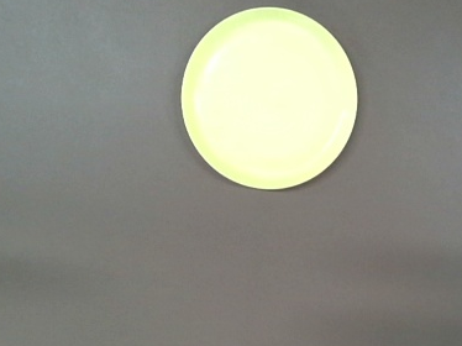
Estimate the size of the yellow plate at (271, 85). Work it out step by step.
Real size ≈ 18.6 cm
Edge pixels: (269, 8), (269, 188)
Apparent size = 188 - 8 = 180 px
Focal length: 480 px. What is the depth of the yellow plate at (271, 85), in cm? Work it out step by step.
Distance from the camera = focal length × real size / apparent size = 480 × 18.6 / 180 = 49.6 cm
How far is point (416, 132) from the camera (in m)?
0.530
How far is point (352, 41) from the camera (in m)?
0.510
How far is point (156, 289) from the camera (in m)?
0.565
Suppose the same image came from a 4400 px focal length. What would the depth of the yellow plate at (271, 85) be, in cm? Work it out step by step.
Distance from the camera = focal length × real size / apparent size = 4400 × 18.6 / 180 = 454.7 cm
